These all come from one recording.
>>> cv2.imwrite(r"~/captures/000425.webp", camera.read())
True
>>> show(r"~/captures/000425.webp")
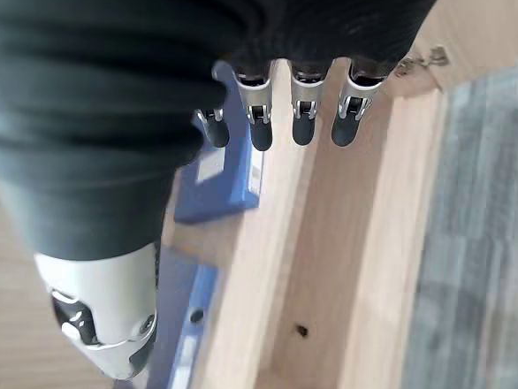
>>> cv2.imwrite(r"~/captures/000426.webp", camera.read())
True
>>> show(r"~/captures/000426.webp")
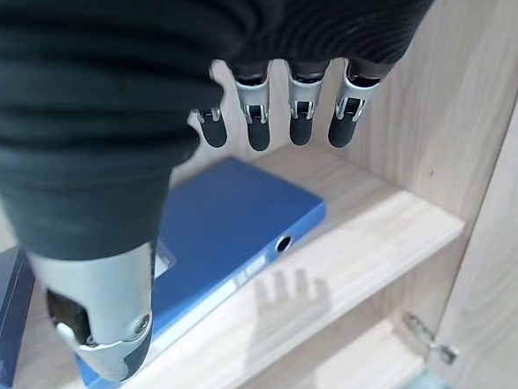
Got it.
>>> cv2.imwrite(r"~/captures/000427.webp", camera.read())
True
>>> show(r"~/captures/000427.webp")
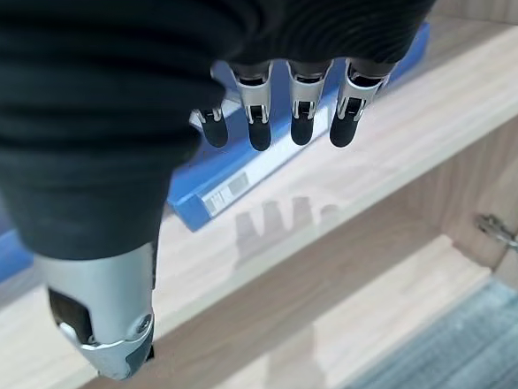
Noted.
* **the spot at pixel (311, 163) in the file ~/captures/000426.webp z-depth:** 19.4 inches
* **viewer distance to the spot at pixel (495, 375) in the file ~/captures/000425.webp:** 19.6 inches
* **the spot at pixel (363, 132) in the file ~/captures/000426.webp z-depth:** 16.6 inches
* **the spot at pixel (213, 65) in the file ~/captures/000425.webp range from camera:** 2.4 inches
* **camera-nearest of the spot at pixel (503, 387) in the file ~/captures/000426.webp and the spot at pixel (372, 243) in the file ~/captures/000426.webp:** the spot at pixel (372, 243) in the file ~/captures/000426.webp
